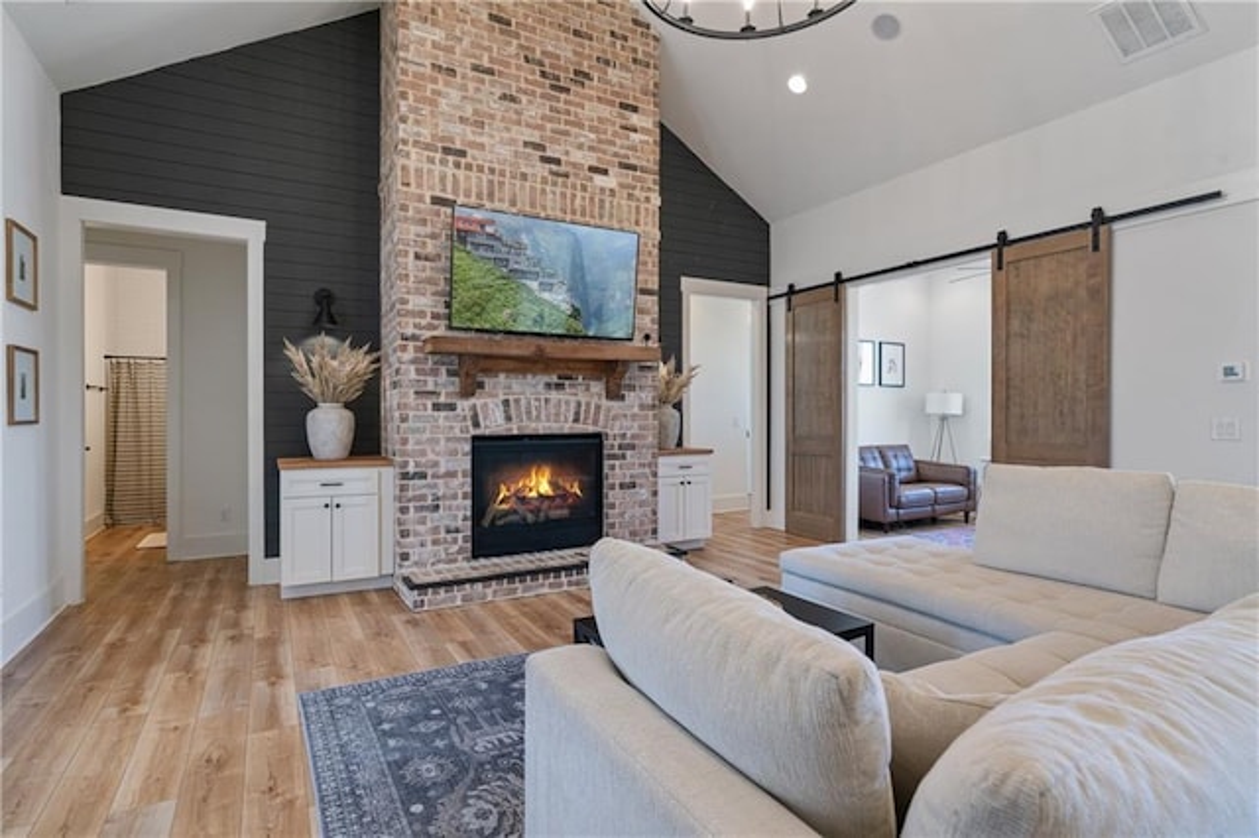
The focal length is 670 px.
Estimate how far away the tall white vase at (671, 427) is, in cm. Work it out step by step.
Endpoints: (668, 404), (671, 450)
True span ≈ 38.8 cm
Span in pixels = √((671 - 668)² + (450 - 404)²) = 46 px
Depth = focal length × true span / span in pixels = 670 × 38.8 / 46 = 565.1 cm
